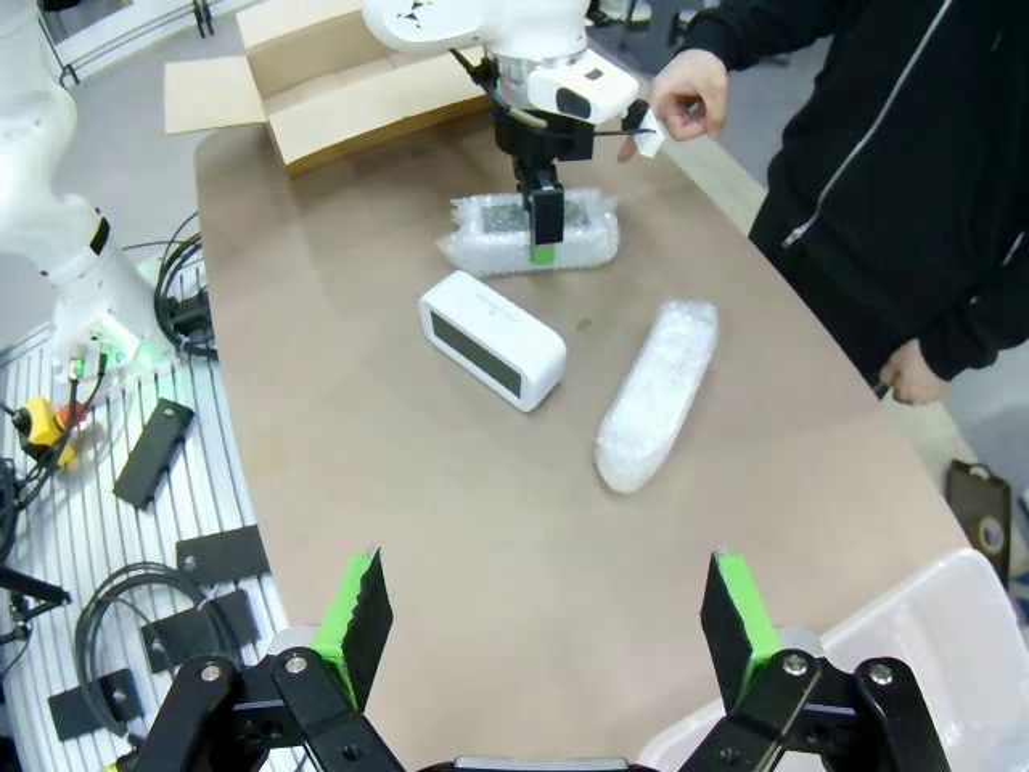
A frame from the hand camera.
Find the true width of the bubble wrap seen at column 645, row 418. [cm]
Approx. 5.3 centimeters.
